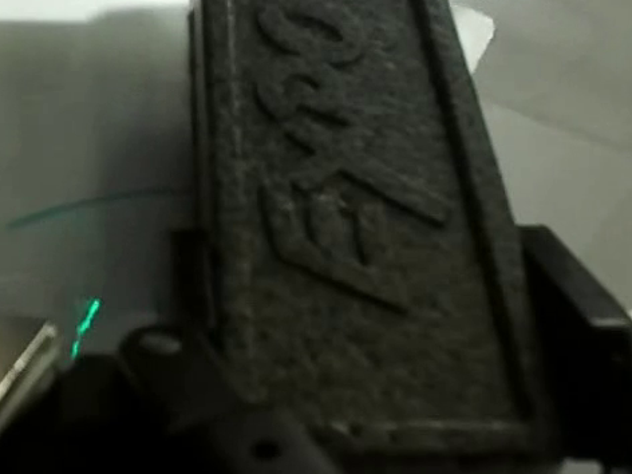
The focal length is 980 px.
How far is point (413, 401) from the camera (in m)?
0.13
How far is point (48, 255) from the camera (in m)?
0.19
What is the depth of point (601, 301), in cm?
13.8
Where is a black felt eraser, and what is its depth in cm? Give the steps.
Location: (334, 149)
Edge pixels: (205, 231), (499, 177)
Apparent size = √((499 - 205)² + (231 - 177)²) = 299 px
Real size ≈ 4.9 cm
Depth = focal length · real size / apparent size = 980 · 4.9 / 299 = 16.1 cm
